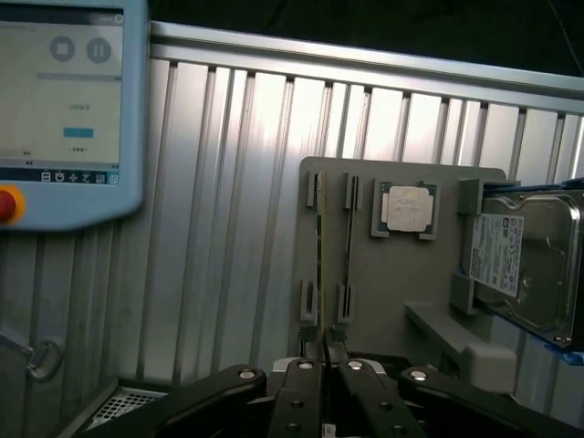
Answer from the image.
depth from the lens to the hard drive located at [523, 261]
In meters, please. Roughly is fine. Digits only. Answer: 0.26
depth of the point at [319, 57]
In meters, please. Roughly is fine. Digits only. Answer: 0.36
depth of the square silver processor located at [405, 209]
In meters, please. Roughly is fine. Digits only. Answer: 0.35
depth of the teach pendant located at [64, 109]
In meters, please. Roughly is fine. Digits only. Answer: 0.34
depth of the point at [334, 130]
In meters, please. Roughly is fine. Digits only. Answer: 0.37
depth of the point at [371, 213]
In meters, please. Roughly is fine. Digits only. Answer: 0.36
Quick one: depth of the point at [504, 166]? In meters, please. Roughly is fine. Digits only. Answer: 0.37
